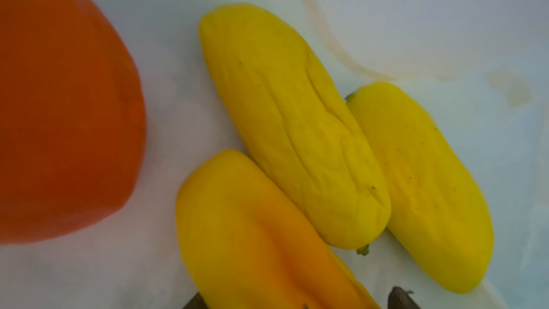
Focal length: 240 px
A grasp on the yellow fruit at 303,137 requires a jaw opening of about 45 millimetres.
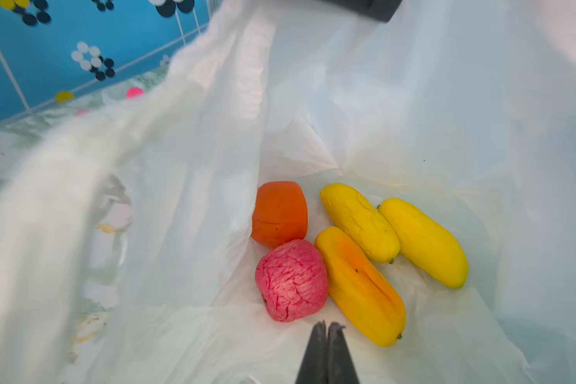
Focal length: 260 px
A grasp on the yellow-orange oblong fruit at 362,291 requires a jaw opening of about 53 millimetres.
